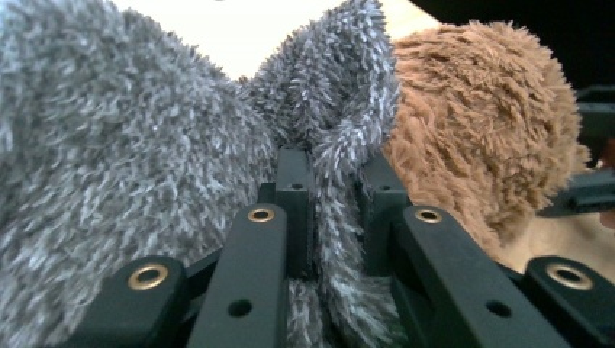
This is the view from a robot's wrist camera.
**Farther one, the spot at pixel (92, 80) or the spot at pixel (199, 329)?**
spot at pixel (92, 80)

**Farther one, the spot at pixel (332, 99) or the spot at pixel (205, 28)?**
spot at pixel (205, 28)

**Estimate the distance from the camera to the spot at pixel (184, 257). Measure in millimeters. Just the number.**
101

**I need the actual distance from the spot at pixel (205, 28) to the spot at pixel (332, 99), not the on-screen one. Measure in millimeters. Just the number.**
266

**How far does the spot at pixel (293, 263) lie from the point of view of this shot, in millimeters? Just the number.**
88

**From the spot at pixel (122, 209), how far is the spot at pixel (184, 257), in millimeters? Just the number.**
25

**What is the depth value of the spot at pixel (122, 209), in millimeters? Just the number.**
101

